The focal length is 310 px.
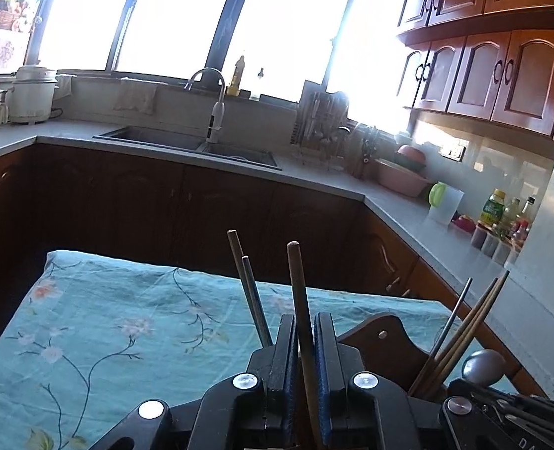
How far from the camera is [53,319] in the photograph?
30.2 centimetres

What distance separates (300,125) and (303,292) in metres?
1.40

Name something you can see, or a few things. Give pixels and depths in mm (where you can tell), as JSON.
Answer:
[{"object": "sink", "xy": [188, 142]}, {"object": "wooden chopstick", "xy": [300, 297], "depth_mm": 131}]

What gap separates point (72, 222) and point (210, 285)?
0.99 m

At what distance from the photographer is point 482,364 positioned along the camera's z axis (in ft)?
0.57

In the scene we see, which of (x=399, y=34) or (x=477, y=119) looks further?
(x=399, y=34)

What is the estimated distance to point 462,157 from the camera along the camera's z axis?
1.35m

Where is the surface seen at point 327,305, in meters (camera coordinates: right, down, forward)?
(0.084, 0.133, 0.492)

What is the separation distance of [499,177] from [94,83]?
2096 millimetres

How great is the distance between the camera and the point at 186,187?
1.12 m

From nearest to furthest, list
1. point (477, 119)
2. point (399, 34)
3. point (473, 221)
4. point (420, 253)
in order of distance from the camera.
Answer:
point (420, 253), point (477, 119), point (473, 221), point (399, 34)

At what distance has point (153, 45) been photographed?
1506mm

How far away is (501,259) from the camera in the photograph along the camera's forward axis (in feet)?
2.73

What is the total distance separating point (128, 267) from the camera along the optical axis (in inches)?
17.62

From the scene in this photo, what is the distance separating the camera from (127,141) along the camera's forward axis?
3.562 feet

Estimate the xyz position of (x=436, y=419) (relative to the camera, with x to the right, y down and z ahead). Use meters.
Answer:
(0.040, 0.050, 0.059)

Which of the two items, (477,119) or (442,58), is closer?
(477,119)

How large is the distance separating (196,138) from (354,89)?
0.99 metres
